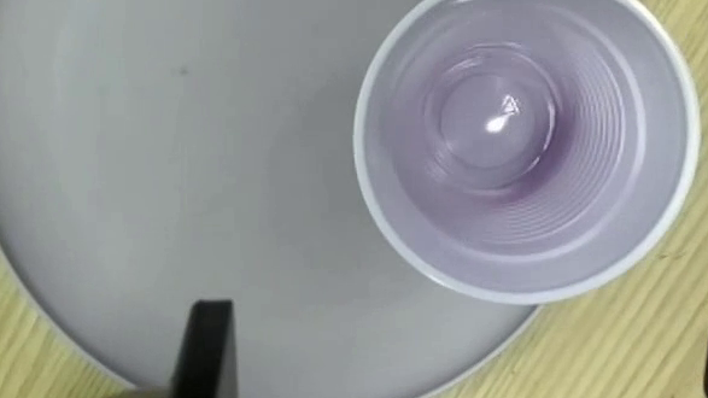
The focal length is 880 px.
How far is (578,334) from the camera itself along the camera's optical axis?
1.221 ft

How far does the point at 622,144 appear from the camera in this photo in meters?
0.28

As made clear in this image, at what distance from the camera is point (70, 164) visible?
37.3 cm

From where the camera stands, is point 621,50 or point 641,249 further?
point 621,50

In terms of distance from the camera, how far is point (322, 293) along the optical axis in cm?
37.5

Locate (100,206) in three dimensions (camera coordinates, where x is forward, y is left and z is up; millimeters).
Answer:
(375, 109, -3)

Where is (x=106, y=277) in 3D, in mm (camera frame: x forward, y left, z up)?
(375, 107, -34)

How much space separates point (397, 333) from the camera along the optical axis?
37.4 centimetres

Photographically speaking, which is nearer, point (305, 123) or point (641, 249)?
point (641, 249)

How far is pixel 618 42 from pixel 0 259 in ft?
0.88

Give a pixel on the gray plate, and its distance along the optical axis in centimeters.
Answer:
[168,109], 37.2 centimeters

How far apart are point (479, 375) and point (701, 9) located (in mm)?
171

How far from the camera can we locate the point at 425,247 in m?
0.25

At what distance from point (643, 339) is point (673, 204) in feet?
0.47

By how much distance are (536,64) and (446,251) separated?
0.13 meters

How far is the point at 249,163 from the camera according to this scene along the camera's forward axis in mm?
373

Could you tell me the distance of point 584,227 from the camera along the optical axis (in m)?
0.28

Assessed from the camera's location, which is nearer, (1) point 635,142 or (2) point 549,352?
(1) point 635,142
